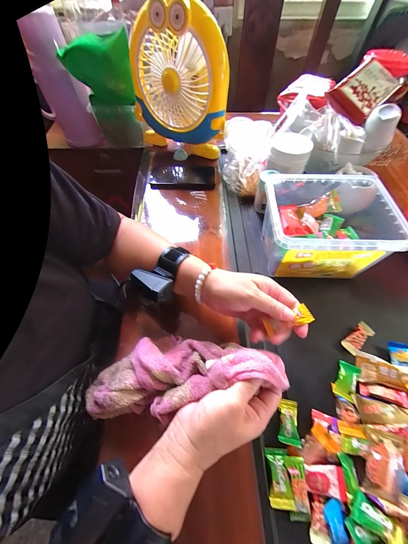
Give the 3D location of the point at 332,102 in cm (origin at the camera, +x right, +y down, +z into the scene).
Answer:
(29.9, -39.3, 49.4)

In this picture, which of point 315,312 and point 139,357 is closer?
point 139,357

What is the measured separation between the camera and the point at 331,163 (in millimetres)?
470

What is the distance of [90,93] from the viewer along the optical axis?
1.970ft

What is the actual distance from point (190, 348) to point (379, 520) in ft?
0.873

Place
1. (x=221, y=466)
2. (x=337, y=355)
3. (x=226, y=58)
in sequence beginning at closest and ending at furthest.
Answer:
(x=221, y=466) → (x=337, y=355) → (x=226, y=58)

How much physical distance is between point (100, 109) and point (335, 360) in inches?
33.62

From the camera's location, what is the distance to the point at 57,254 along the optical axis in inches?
9.57

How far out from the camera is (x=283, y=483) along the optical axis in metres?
0.239

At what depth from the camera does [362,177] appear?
36.9cm

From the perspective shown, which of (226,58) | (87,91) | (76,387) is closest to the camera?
(76,387)

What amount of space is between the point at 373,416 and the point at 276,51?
63.89 inches

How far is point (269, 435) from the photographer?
269mm

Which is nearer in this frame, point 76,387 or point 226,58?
point 76,387

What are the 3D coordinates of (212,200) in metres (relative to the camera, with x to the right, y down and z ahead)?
(0.021, -0.169, 0.505)

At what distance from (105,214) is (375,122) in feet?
1.854

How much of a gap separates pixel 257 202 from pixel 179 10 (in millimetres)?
372

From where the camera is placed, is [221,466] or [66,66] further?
[66,66]

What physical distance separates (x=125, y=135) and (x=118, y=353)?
0.681 metres

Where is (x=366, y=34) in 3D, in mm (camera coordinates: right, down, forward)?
(767, -1115, 1001)

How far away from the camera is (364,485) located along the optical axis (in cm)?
24.2

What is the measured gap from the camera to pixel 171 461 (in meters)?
0.197

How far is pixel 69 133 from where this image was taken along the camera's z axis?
0.712m
